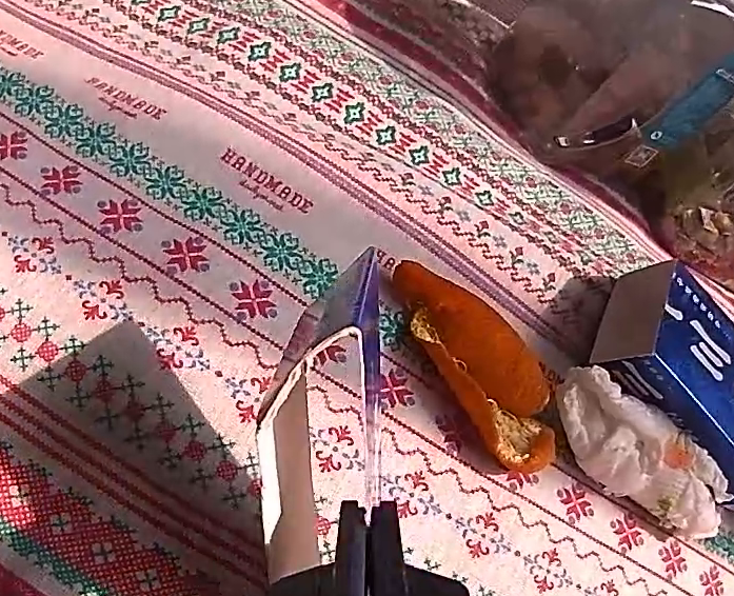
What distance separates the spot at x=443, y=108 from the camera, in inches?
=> 12.4
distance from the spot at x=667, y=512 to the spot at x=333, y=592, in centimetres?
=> 19.2
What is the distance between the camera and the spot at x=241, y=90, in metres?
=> 0.270
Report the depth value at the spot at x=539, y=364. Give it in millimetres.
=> 262
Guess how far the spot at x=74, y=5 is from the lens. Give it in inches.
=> 10.5
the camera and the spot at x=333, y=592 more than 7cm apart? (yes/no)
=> Yes.
